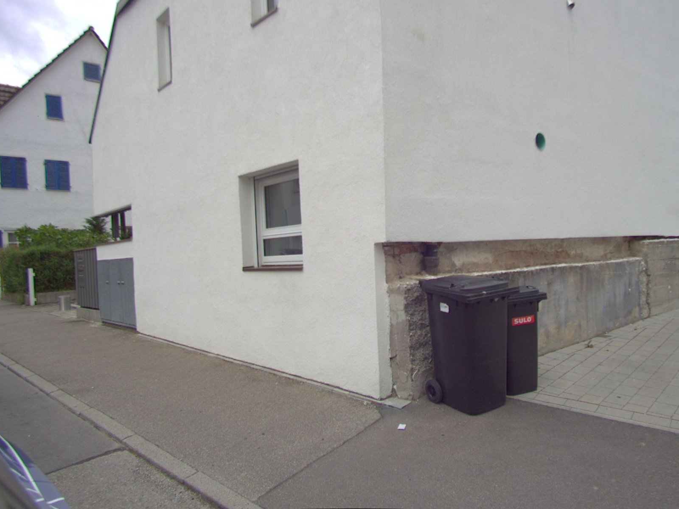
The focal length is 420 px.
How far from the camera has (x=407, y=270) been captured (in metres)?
3.98

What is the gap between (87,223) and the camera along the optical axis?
1985 cm

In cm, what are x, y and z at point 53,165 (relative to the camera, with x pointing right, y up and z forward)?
(-1255, 382, 1917)

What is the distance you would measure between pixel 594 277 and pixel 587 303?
49 centimetres

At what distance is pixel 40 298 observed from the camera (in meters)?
14.1

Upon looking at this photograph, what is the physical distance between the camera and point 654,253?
5991 millimetres

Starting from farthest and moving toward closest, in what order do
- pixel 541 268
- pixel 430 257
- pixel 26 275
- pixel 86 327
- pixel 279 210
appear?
pixel 26 275 > pixel 86 327 > pixel 279 210 > pixel 541 268 > pixel 430 257

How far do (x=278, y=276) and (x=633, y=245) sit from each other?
528cm

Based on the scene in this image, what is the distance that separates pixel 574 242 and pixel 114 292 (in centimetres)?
805

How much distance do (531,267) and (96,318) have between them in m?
8.85

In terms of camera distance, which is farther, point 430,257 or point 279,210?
point 279,210

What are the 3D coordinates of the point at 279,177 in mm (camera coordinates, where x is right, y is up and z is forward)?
(-712, 893, 5106)

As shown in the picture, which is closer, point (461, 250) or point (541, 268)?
point (461, 250)

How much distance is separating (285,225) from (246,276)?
77cm

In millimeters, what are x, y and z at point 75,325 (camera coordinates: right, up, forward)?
(-5564, -1461, 9213)

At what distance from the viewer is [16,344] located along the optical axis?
24.7ft

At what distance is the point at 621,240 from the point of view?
5982mm

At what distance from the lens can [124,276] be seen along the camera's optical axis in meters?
7.90

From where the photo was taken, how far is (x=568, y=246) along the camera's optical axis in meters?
5.31

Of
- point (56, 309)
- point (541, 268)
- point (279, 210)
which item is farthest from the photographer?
point (56, 309)

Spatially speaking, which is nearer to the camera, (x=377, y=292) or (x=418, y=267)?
(x=377, y=292)

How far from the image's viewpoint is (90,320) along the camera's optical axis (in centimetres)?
967

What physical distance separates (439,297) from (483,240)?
138cm
